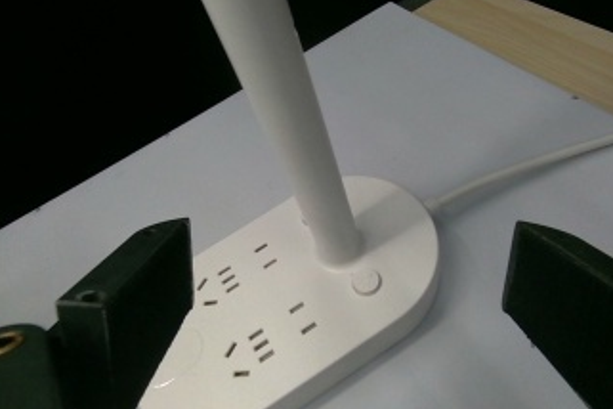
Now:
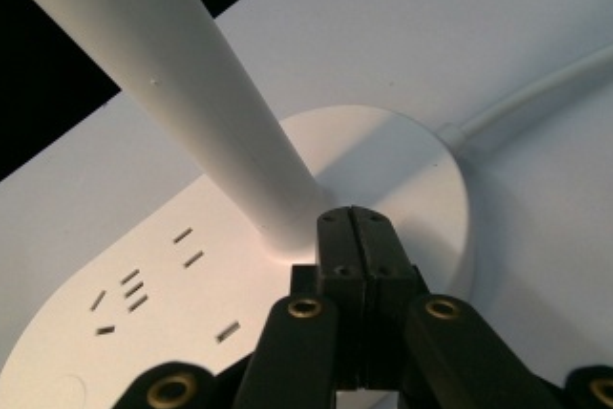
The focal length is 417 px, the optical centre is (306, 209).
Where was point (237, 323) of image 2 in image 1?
[303, 304]
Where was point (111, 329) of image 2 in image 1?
[215, 302]
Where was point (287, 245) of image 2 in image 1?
[335, 261]
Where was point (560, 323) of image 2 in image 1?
[481, 320]
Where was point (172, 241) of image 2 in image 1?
[254, 251]
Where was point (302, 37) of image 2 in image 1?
[332, 110]
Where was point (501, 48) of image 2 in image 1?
[467, 147]
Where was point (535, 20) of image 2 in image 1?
[491, 131]
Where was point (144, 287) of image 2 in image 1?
[235, 278]
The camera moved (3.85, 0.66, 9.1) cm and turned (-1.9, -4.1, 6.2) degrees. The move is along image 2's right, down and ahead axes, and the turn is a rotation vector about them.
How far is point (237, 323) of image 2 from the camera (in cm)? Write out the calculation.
Match in image 1: (303, 304)
Lens distortion: small
Without the rotation = (303, 304) rotated by (1.9, 4.1, -6.2) degrees = (342, 288)
Shift in x = 342 − 237 = 105 px
Pixels from centre = 342 − 306 = 36 px
Depth = (focal length × move right − pixels from centre × move ahead) ÷ shift = (417 × 3.85 − 36 × 9.1) ÷ 105 = (1605.45 − 327.6) ÷ 105 = 1277.85 ÷ 105 = 12.2 cm
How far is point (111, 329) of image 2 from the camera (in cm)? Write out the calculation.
Match in image 1: (215, 302)
Lens distortion: small
Without the rotation = (215, 302) rotated by (1.9, 4.1, -6.2) degrees = (256, 294)
Shift in x = 256 − 111 = 145 px
Pixels from centre = 256 − 306 = -50 px
Depth = (focal length × move right − pixels from centre × move ahead) ÷ shift = (417 × 3.85 − (-50) × 9.1) ÷ 145 = (1605.45 − (-455)) ÷ 145 = 2060.45 ÷ 145 = 14.2 cm
